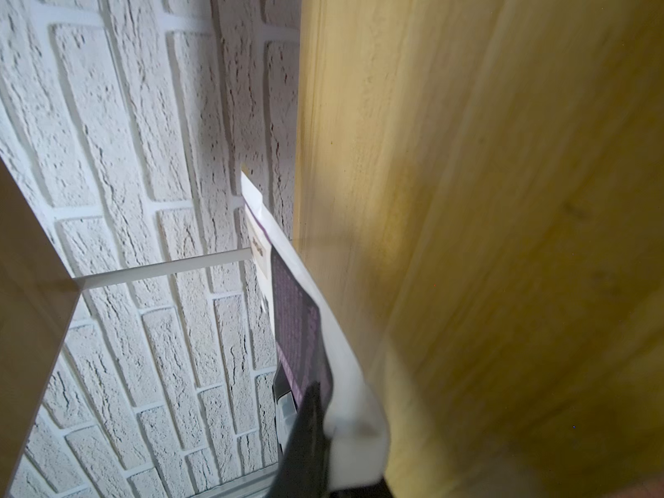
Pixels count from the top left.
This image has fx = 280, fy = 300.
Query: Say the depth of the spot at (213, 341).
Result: 0.439 meters.
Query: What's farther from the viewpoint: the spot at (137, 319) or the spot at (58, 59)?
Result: The spot at (137, 319).
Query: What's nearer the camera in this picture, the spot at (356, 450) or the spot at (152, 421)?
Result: The spot at (356, 450).
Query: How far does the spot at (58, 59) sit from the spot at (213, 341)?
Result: 0.357 meters.
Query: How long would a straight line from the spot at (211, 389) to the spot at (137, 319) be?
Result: 0.180 meters.
